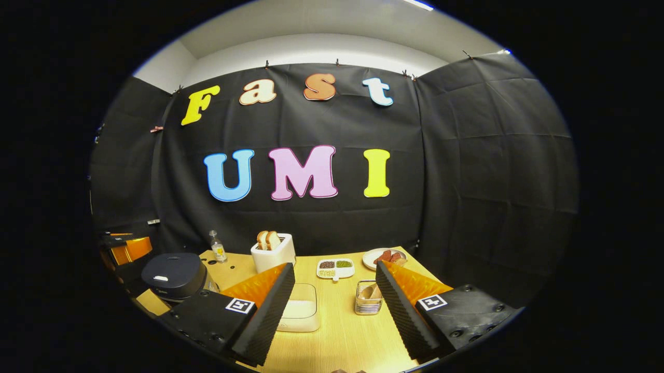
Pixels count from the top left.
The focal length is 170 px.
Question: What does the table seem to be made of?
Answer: Light-coloured wood

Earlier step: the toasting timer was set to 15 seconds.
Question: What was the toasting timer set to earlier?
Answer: The toasting timer was set to 15 seconds.

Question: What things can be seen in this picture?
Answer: There is a table with a white toaster holding bread, a small bottle, a divided dish, a plate of food, clear containers and a dark rounded appliance, with colourful letters on a black curtain behind.

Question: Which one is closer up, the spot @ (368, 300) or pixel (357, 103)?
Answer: The spot @ (368, 300).

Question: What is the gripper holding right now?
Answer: Nothing, it's open and empty

